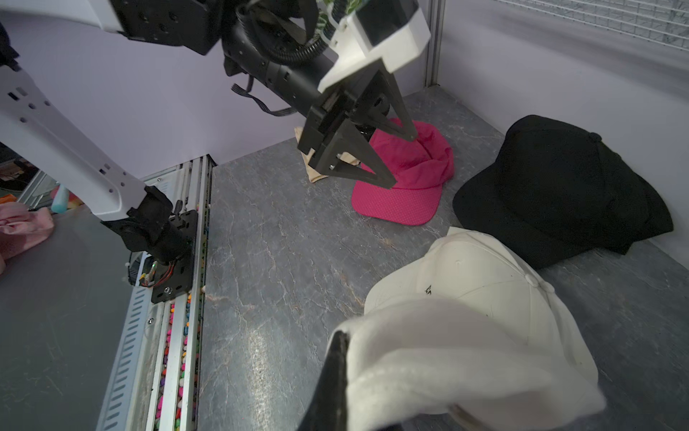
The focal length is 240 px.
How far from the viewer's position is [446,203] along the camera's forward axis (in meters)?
0.47

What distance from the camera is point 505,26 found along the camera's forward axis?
19.85 inches

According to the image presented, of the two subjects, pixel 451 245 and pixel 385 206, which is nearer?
pixel 451 245

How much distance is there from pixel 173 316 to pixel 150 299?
0.07 metres

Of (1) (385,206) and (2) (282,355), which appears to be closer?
(2) (282,355)

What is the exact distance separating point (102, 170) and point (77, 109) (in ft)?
1.24

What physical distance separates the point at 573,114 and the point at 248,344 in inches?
26.05

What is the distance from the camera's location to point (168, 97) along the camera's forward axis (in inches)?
23.66

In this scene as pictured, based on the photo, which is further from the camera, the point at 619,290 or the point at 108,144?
the point at 108,144

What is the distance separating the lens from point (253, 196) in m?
0.58

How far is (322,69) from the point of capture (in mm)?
184

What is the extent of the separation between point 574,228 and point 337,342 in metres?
0.41

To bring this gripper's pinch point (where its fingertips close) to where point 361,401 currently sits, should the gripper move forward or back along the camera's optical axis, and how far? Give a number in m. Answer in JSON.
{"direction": "back", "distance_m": 0.033}

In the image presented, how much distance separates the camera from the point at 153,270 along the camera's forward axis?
478mm

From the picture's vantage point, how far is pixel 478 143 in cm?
56.1

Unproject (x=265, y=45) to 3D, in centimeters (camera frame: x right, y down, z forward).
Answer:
(-6.1, -11.6, 18.3)

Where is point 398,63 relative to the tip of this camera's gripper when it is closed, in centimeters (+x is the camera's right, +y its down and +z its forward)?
(3.1, -13.3, 5.1)

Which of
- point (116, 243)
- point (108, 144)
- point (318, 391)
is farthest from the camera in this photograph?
point (108, 144)

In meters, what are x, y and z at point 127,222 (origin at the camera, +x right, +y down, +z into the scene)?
(-0.355, 0.019, 0.391)

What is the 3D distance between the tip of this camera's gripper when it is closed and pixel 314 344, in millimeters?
303

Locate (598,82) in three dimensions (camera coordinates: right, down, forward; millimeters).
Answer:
(404, -190, 386)

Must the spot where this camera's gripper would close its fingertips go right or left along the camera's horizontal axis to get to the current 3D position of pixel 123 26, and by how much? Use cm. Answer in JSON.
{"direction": "left", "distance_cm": 16.4}

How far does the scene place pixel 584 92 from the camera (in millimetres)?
406

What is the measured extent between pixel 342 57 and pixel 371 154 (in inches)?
2.99

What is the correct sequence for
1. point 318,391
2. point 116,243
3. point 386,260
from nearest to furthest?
point 318,391, point 386,260, point 116,243

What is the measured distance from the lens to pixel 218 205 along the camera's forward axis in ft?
1.90

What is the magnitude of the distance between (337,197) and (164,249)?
34.8 cm
